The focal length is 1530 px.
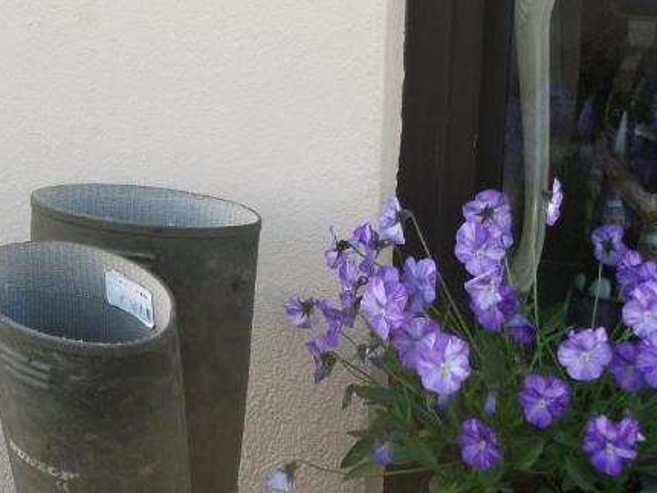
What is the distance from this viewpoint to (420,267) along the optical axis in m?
2.03

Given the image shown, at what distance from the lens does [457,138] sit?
7.67ft

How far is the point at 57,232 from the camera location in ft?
7.22

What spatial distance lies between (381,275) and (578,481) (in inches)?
14.4

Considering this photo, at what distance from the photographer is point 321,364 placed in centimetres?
217

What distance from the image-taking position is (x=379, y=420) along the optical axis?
208 centimetres

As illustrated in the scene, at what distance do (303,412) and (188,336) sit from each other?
0.39m

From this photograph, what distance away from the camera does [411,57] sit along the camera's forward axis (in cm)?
231

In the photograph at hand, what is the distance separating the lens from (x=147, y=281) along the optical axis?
77.3 inches

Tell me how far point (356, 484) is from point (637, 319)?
2.33 feet

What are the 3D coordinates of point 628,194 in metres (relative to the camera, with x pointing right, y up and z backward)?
(0.50, 0.09, -2.58)

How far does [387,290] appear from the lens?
77.3 inches

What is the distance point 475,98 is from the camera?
232cm

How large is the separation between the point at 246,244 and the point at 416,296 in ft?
0.94

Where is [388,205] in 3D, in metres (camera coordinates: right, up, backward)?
(0.08, 0.05, -2.07)

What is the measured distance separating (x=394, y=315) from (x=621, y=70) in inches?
30.4

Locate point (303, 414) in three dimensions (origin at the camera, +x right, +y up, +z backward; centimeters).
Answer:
(-4, -27, -246)

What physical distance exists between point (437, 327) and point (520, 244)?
64 cm
